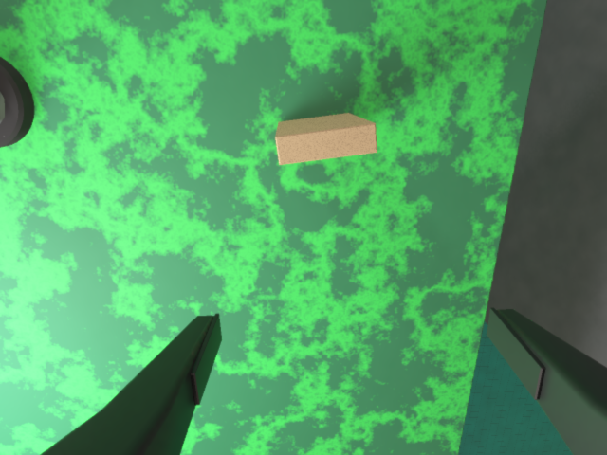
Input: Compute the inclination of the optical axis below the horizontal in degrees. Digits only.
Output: 71
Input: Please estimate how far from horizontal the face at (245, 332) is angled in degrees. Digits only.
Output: 0
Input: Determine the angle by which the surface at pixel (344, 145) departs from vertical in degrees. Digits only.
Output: 90
